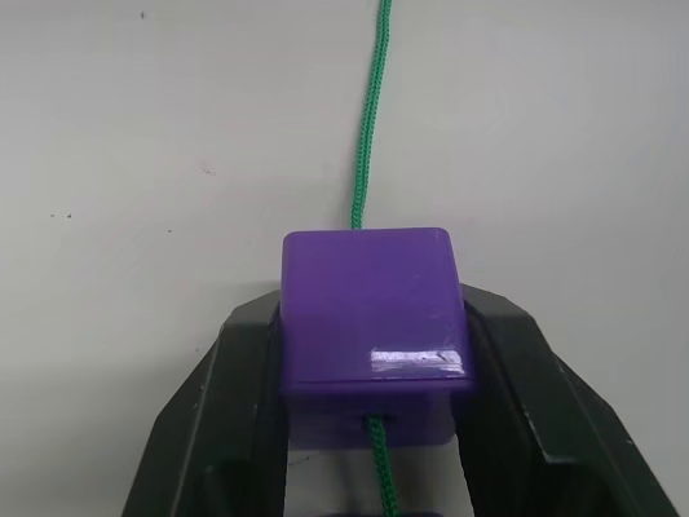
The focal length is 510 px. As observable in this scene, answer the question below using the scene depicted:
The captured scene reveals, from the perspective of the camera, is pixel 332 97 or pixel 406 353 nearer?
pixel 406 353

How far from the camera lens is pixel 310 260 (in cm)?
8.5

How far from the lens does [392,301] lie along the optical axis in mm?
79

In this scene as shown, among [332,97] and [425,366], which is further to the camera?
[332,97]

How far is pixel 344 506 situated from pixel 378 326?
0.123 ft

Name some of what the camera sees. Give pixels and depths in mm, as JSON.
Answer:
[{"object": "purple block", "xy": [374, 314], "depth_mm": 78}]

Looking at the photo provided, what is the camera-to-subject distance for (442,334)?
76 mm

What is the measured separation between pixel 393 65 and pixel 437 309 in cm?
7.3

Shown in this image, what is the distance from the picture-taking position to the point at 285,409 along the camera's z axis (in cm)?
7.8

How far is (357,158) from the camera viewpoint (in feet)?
0.390

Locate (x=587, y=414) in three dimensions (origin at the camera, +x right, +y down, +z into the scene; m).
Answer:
(0.030, 0.019, 0.064)

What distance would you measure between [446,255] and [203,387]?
0.044m

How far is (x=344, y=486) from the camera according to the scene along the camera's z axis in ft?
0.301

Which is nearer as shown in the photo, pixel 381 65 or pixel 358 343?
pixel 358 343

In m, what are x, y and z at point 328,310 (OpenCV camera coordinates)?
(-0.002, 0.008, 0.079)

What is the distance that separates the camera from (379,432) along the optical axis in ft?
0.280

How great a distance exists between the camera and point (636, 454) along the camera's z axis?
0.063m

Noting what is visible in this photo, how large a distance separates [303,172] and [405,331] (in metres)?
0.055
